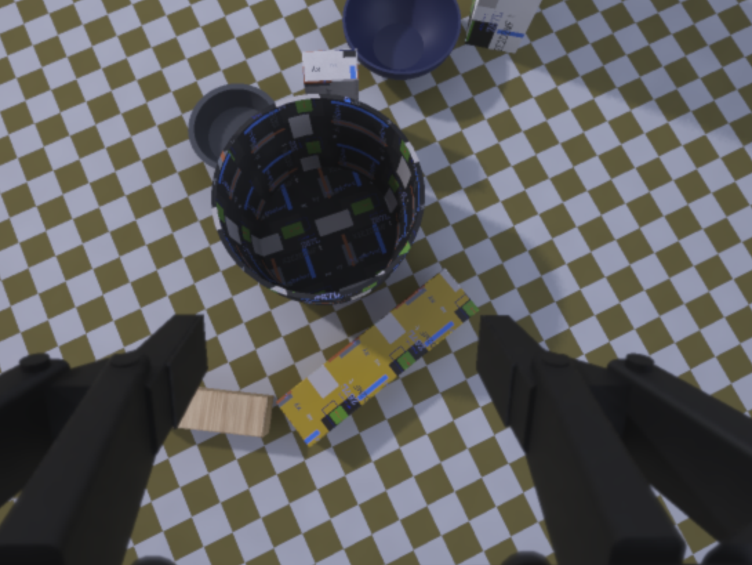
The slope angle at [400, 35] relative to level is 0°.
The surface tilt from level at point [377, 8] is 47°.
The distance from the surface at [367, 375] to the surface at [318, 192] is 0.14 m.
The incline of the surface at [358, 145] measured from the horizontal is 84°.
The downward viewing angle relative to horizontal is 81°.
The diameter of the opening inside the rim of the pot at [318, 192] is 0.11 m.
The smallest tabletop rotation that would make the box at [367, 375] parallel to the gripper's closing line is 38°.
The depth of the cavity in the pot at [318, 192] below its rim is 0.09 m.
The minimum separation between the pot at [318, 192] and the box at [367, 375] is 0.02 m.
